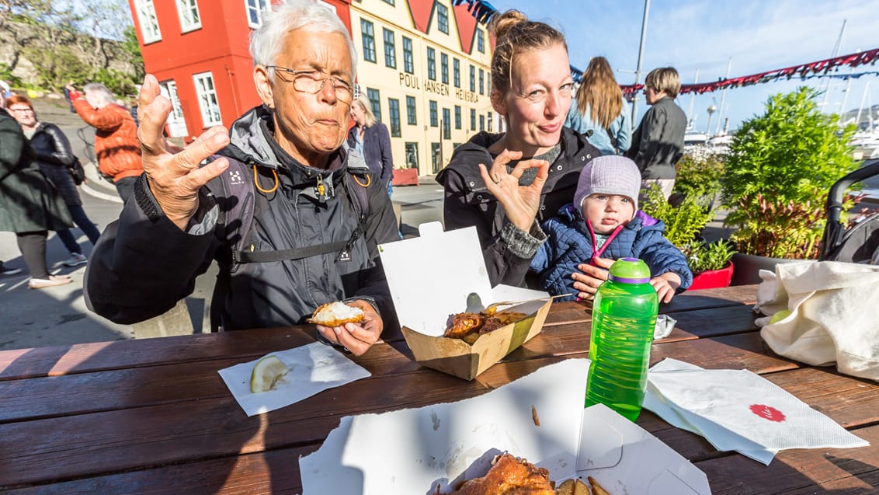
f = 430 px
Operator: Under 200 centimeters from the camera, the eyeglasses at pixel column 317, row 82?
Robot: Yes.
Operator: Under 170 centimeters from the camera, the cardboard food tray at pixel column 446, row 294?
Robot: Yes.
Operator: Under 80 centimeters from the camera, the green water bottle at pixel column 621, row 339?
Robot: Yes.
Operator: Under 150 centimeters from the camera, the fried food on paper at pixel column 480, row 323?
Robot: Yes.
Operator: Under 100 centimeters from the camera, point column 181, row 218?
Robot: Yes.
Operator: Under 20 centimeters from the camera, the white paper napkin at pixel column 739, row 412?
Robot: No.
